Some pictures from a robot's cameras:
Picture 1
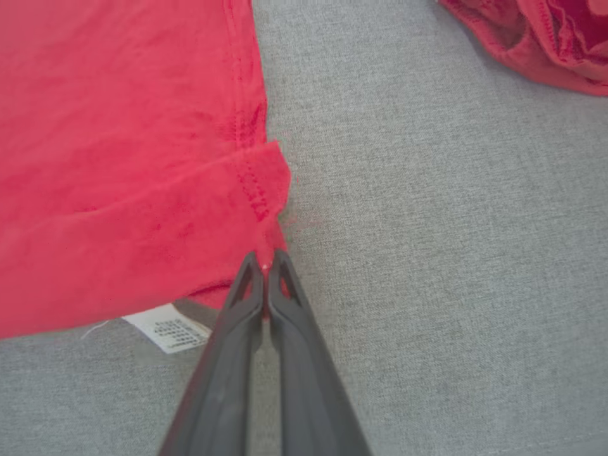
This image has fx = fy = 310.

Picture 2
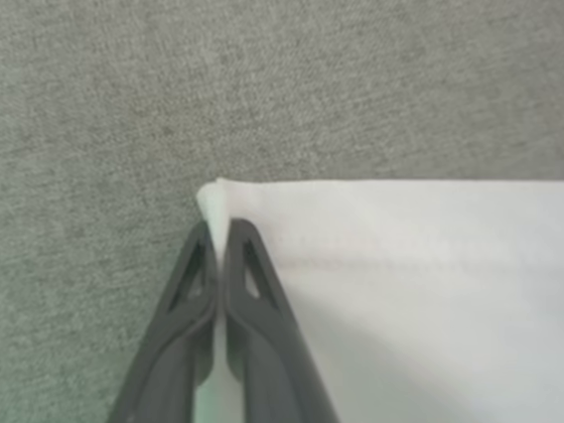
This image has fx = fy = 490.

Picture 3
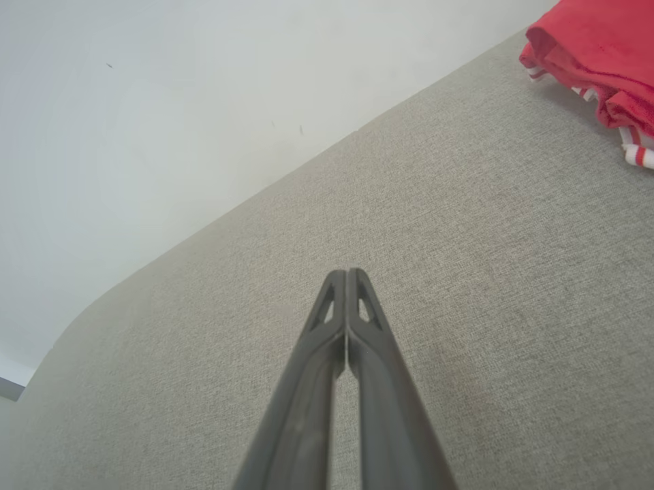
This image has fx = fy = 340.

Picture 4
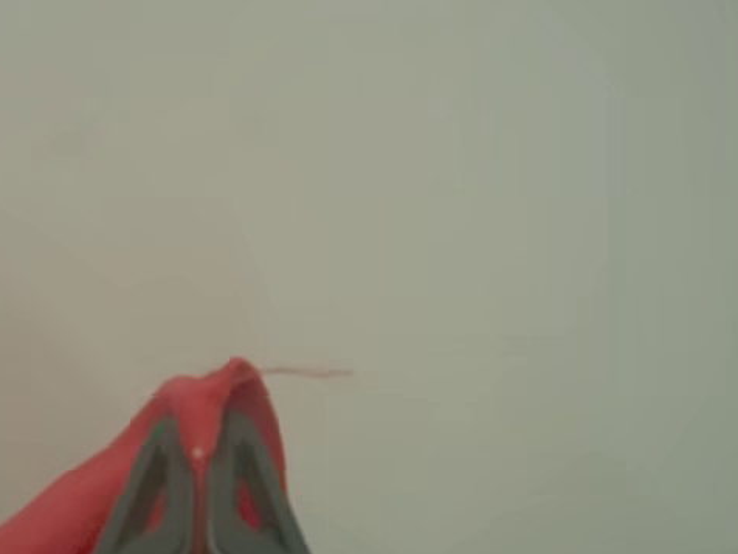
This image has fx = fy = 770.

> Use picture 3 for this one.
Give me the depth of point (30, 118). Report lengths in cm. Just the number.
60.1
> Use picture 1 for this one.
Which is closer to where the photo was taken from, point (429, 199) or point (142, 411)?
point (142, 411)
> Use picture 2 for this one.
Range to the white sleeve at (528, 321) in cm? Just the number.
10.4
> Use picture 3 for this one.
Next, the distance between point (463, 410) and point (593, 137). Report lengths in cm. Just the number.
17.6
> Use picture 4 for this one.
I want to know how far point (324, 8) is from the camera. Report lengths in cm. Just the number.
27.8
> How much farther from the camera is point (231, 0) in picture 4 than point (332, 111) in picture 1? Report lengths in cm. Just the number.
9.9
